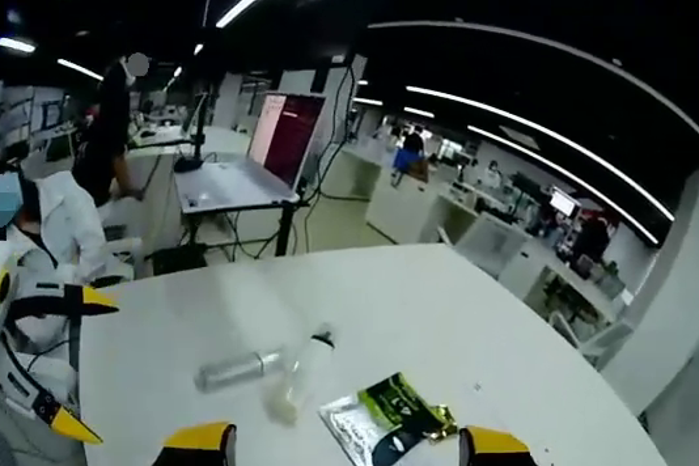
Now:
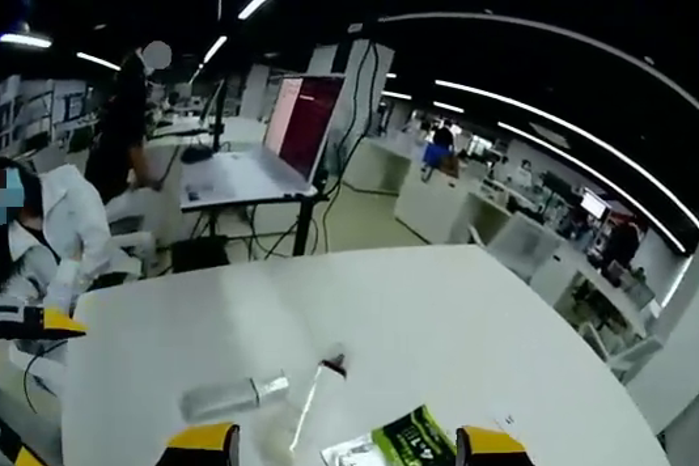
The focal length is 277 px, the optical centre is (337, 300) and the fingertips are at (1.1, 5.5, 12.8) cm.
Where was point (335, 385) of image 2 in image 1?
[325, 355]
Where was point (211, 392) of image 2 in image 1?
[221, 364]
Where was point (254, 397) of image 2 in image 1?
[259, 366]
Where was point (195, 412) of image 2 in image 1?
[209, 380]
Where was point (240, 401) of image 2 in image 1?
[247, 370]
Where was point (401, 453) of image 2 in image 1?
[384, 410]
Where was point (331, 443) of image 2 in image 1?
[326, 401]
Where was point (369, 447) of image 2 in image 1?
[357, 404]
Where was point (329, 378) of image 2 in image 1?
[319, 350]
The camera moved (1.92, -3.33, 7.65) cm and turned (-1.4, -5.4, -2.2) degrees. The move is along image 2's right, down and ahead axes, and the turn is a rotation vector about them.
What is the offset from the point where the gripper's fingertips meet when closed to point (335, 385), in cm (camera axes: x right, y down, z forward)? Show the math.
Same point in image 1: (325, 355)
Lens distortion: small
Corrected for the turn = (325, 355) rotated by (1.4, 5.4, 2.2) degrees = (349, 348)
Parallax in y = 348 − 385 = -37 px
Pixels from centre = 348 − 300 = 48 px
Depth = (focal length × move down − pixels from centre × move ahead) ÷ parallax = (277 × (-3.33) − 48 × 7.65) ÷ (-37) = (-922.41 − 367.2) ÷ (-37) = -1289.61 ÷ (-37) = 34.9 cm
Right of the camera ≈ -0.3 cm
Down from the camera ≈ 11.1 cm
Offset = (right, down, depth) − fingertips = (-0.3, 11.1, 34.9) − (1.1, 5.5, 12.8) = (-1.4, 5.6, 22.1) cm
If I closed now, would that point be between the fingertips? no
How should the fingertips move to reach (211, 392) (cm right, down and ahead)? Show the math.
Same point in image 1: (221, 364)
Lens distortion: too large to triangulate
Estimated depth ≈ 27.2 cm
Right of the camera ≈ -14.0 cm
Down from the camera ≈ 10.2 cm
Offset = (right, down, depth) − fingertips = (-14.0, 10.2, 27.2) − (1.1, 5.5, 12.8) = (-15.1, 4.7, 14.4) cm
If I closed now, would that point be between the fingertips? no
